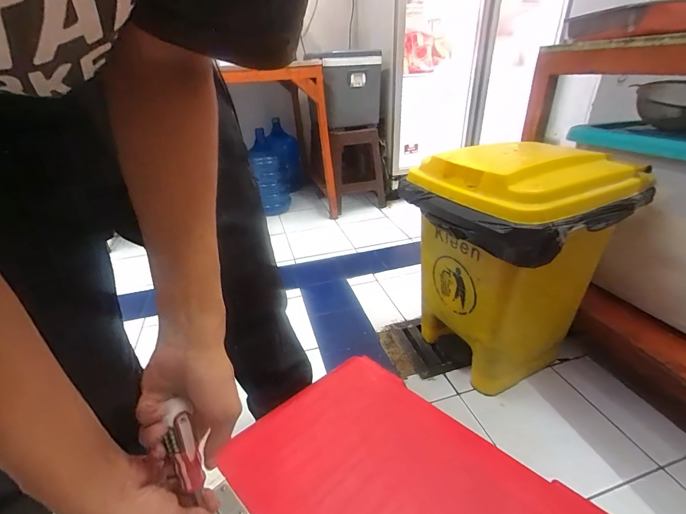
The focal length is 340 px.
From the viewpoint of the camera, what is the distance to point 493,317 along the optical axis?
0.786 metres

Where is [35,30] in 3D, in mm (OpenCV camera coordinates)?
(-157, -116, 173)

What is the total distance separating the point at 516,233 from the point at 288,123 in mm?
2061

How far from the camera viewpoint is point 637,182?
78.1 centimetres

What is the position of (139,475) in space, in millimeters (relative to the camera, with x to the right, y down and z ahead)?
(-186, 199, 309)

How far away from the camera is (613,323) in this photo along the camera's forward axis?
3.435 ft

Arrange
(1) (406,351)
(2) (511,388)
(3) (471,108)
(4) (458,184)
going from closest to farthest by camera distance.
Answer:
(4) (458,184) → (2) (511,388) → (1) (406,351) → (3) (471,108)

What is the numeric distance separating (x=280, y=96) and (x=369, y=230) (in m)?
1.106

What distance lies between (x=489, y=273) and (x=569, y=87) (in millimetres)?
2024

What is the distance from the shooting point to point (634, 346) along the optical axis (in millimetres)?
925

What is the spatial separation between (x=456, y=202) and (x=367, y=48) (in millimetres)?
1582

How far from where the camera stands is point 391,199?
210.9 centimetres

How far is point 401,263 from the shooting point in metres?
1.485

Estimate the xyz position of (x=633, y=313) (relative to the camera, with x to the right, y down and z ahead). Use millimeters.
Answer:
(858, 166, 1002)

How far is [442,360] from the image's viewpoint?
103.5 centimetres

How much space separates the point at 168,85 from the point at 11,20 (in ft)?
0.378

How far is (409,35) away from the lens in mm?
1974

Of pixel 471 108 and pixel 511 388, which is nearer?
pixel 511 388

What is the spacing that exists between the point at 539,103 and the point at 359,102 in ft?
3.739

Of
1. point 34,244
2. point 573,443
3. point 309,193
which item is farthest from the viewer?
point 309,193

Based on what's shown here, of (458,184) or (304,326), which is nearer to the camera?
(458,184)

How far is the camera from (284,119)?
2344mm

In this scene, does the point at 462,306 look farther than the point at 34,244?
Yes
